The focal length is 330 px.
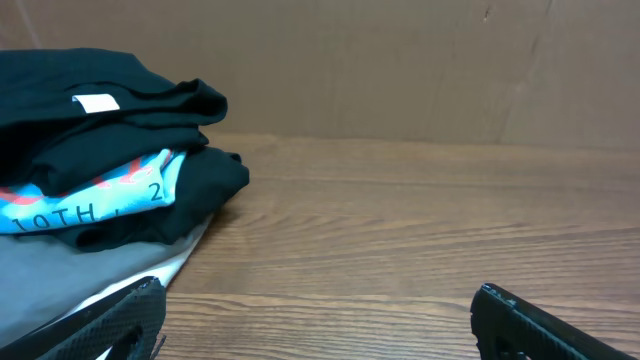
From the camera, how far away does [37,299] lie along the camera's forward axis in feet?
0.699

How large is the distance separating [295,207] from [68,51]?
0.300 m

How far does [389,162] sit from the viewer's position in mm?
539

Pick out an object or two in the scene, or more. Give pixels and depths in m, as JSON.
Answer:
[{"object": "black T-shirt", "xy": [90, 110], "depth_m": 0.267}]

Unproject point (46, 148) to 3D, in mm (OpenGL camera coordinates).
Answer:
(-209, 25, -244)

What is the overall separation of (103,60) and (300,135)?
337 mm

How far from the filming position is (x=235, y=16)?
0.508 meters

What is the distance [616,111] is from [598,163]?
0.112 metres

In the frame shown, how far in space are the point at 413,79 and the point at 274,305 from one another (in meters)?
0.449

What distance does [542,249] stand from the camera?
14.60 inches

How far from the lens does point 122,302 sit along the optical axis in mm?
76

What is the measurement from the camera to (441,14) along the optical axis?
51.3 centimetres

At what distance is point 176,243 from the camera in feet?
0.963

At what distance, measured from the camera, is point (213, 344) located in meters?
0.251

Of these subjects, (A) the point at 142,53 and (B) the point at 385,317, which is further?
(A) the point at 142,53

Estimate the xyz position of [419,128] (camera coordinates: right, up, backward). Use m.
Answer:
(0.185, 0.099, -0.614)

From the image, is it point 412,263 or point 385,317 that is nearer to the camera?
point 385,317

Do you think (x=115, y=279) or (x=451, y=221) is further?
(x=451, y=221)
